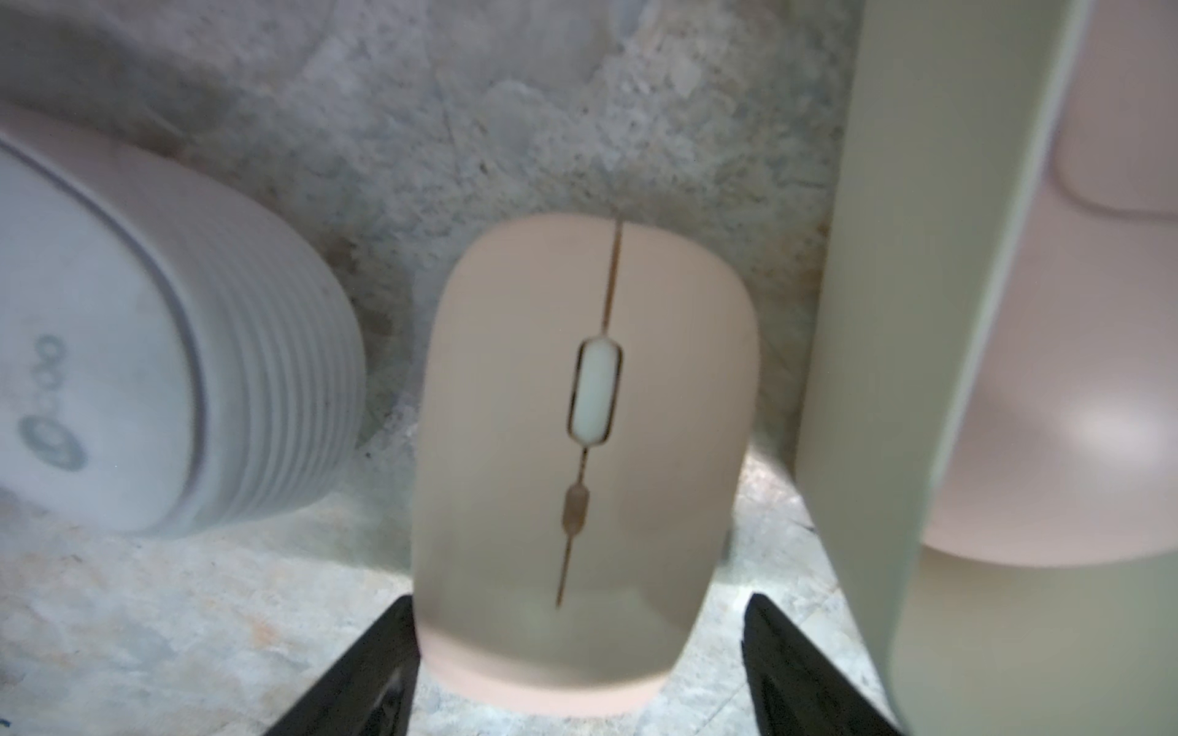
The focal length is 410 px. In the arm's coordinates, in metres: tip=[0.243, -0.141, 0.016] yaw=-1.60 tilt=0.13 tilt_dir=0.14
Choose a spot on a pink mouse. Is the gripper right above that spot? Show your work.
Pink mouse: at (586, 459)
Going straight down, the gripper lands at: (581, 608)
Error right in the image ≈ 0.002 m
Error up in the image ≈ 0.044 m
Image right, in the arm's axes = (cos(yaw), sin(yaw)) = (cos(-1.60), sin(-1.60)) = (-0.029, -1.000)
Image up, in the arm's axes = (-sin(yaw), cos(yaw)) = (1.000, -0.029)
Move = error right · image right + error up · image up = 0.002 · (-0.029, -1.000) + 0.044 · (1.000, -0.029) = (0.044, -0.003) m
Goal = tip + move = (0.243, -0.141) + (0.044, -0.003) = (0.287, -0.144) m
Distance to move = √(0.044² + (-0.003)²) = 0.044 m
Lined up (within 0.02 m)? 0.044 ≥ 0.02, so no
